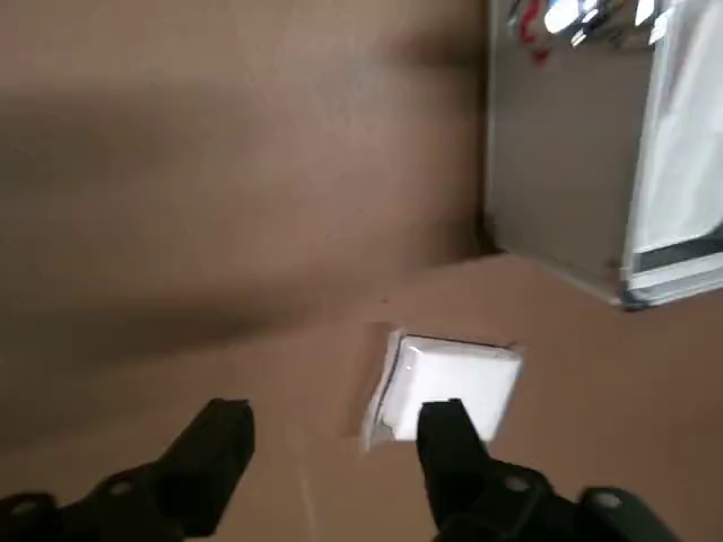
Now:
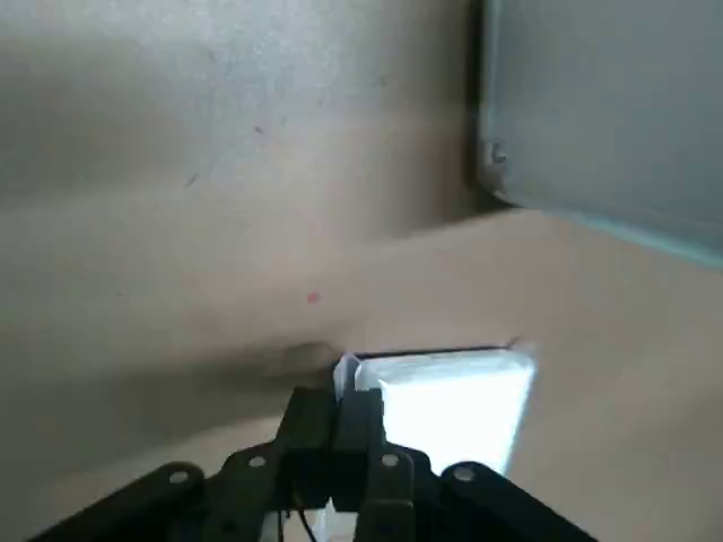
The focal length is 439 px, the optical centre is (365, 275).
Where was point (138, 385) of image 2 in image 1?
[293, 339]
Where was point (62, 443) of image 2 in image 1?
[255, 365]
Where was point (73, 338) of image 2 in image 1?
[269, 311]
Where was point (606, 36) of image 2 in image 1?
[534, 177]
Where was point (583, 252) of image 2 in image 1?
[559, 280]
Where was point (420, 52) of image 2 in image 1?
[448, 170]
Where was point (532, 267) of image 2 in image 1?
[522, 288]
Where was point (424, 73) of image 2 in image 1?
[450, 181]
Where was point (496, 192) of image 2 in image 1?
[492, 243]
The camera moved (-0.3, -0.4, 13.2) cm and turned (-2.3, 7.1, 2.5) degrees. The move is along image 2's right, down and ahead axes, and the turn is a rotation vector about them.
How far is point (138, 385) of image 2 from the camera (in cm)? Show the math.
In image 1: (293, 339)
Lens distortion: small
With the camera's turn undone = (293, 339) rotated by (2.3, -7.1, -2.5) degrees = (239, 327)
Shift in x = 239 − 138 = 101 px
Pixels from centre = 239 − 365 = -126 px
Depth = (focal length × move right − pixels from centre × move ahead) / shift = (439 × (-0.3) − (-126) × 13.2) / 101 = (-131.7 − (-1663.2)) / 101 = 1531.5 / 101 = 15.2 cm
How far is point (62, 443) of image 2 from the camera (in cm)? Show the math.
In image 1: (255, 365)
Lens distortion: small
With the camera's turn undone = (255, 365) rotated by (2.3, -7.1, -2.5) degrees = (200, 356)
Shift in x = 200 − 62 = 138 px
Pixels from centre = 200 − 365 = -165 px
Depth = (focal length × move right − pixels from centre × move ahead) / shift = (439 × (-0.3) − (-165) × 13.2) / 138 = (-131.7 − (-2178)) / 138 = 2046.3 / 138 = 14.8 cm
